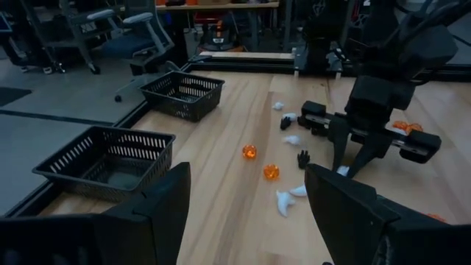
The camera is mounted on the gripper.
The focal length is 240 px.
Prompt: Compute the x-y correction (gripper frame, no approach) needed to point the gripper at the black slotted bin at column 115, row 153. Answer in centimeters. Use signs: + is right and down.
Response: -21.6, 11.1

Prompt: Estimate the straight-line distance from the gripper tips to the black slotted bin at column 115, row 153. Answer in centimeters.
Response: 36.1

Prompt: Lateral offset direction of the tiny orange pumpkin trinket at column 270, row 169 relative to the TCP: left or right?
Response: right

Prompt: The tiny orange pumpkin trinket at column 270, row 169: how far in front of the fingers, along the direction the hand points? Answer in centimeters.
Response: 21.4

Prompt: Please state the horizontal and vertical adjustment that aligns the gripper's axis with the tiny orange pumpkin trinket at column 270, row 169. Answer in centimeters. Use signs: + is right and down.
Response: 3.8, 11.2

